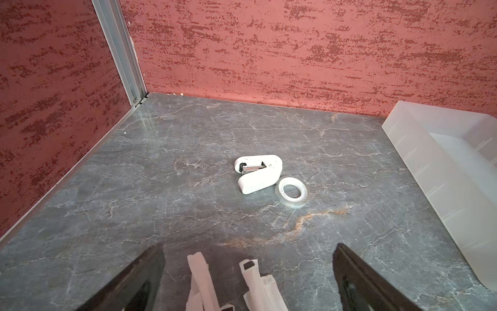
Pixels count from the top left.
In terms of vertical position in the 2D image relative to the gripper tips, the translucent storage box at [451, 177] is further up.
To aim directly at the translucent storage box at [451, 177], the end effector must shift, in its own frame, down.
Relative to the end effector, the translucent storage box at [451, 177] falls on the right.
